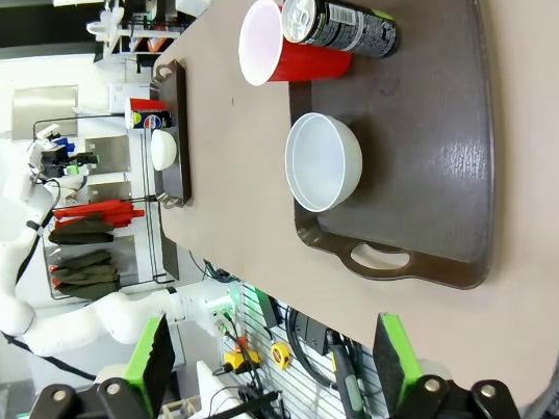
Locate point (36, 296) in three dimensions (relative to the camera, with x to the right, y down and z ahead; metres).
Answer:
(-2.810, 1.003, 3.662)

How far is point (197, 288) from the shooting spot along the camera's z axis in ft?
3.671

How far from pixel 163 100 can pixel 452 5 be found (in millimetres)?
934

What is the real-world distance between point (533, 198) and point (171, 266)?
4540 mm

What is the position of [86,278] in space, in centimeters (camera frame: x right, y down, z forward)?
(-211.9, 75.0, 373.7)

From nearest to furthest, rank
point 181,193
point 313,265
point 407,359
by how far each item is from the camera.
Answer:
point 407,359 < point 313,265 < point 181,193

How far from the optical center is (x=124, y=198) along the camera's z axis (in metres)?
4.224

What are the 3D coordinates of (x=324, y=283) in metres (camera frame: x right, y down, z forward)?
(0.064, 0.105, 0.527)

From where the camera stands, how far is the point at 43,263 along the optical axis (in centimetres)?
368.3

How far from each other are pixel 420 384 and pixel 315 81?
0.452 m

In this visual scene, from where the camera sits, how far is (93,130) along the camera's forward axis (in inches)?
156.72

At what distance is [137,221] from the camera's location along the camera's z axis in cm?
423.0

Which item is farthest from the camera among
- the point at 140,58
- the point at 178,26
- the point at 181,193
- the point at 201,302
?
the point at 140,58

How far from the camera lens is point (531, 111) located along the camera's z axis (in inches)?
10.16

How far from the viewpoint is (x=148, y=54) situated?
3.837m

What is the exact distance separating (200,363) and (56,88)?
3.845 meters

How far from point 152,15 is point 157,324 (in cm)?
335.3

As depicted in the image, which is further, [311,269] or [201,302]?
[201,302]

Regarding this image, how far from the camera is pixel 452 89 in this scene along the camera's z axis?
320 millimetres

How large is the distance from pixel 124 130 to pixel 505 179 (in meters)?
4.474

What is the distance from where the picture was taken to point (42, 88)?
142.93 inches

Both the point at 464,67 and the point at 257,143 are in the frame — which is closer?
the point at 464,67

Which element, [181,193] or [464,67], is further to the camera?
[181,193]
